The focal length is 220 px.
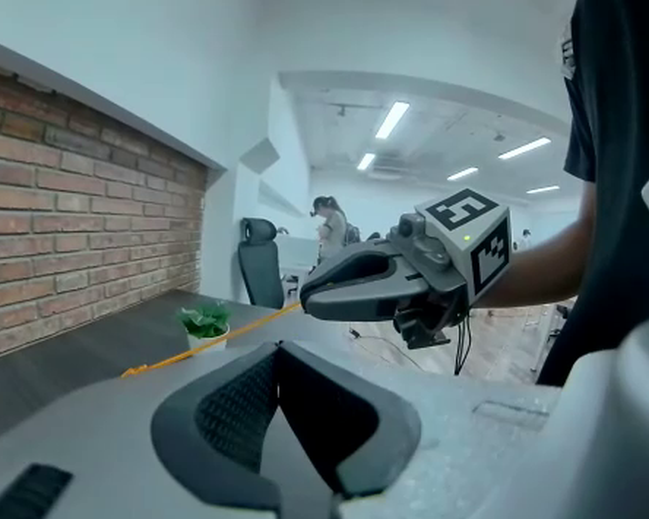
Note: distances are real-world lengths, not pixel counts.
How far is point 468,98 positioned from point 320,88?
1092 millimetres

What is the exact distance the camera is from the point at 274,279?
1.469 m

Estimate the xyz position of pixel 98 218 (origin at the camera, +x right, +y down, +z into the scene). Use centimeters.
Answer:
(-70.2, -10.8, 46.5)

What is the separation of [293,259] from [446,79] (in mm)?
1840

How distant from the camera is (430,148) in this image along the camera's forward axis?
457.0cm

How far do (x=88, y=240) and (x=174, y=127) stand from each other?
0.502 metres

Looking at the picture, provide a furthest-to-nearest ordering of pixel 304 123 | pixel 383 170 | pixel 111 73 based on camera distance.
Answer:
pixel 383 170, pixel 304 123, pixel 111 73

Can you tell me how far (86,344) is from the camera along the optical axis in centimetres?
37.6

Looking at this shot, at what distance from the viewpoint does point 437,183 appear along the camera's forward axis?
528.0 centimetres

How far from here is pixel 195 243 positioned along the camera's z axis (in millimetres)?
1091

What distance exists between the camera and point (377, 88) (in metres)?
1.288

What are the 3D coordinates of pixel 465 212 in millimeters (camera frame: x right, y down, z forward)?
(126, -38, 183)

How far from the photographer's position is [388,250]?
0.742 ft

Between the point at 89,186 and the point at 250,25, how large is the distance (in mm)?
1496

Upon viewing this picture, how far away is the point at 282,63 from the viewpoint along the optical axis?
109.1 cm

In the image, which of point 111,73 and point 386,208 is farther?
point 386,208

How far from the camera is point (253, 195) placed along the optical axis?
55.52 inches

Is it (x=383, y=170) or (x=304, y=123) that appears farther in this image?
(x=383, y=170)

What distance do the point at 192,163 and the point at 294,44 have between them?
43.01 inches

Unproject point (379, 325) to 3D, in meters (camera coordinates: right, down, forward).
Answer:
(0.696, 0.829, 2.802)

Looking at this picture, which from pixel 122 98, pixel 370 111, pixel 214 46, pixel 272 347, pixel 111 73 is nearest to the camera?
pixel 272 347

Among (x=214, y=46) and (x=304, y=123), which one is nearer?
(x=214, y=46)

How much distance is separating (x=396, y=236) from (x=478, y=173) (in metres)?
6.638
